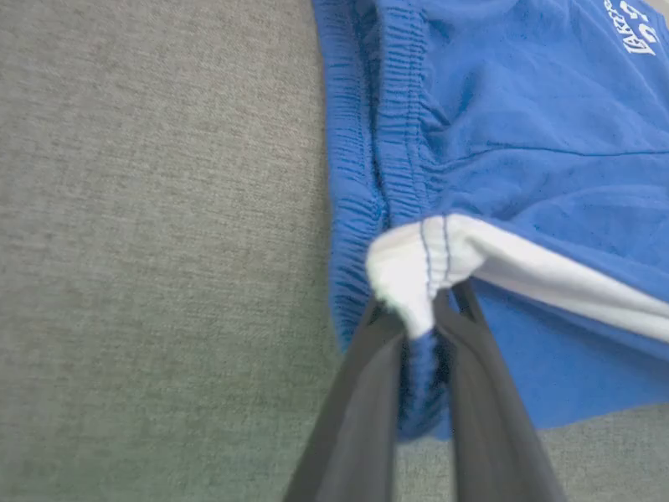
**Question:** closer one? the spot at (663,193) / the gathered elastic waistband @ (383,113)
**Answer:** gathered elastic waistband @ (383,113)

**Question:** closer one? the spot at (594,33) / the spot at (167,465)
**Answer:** spot at (167,465)

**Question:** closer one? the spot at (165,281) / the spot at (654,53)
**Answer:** spot at (165,281)

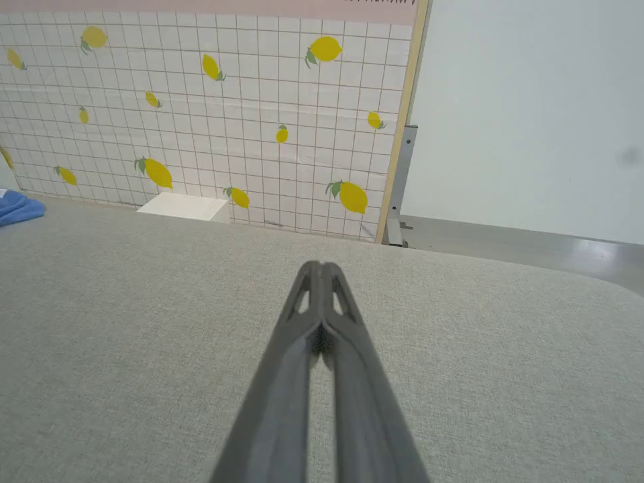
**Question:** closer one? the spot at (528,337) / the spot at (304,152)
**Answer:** spot at (528,337)

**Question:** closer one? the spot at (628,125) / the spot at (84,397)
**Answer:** spot at (84,397)

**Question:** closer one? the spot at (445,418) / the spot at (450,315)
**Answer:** spot at (445,418)

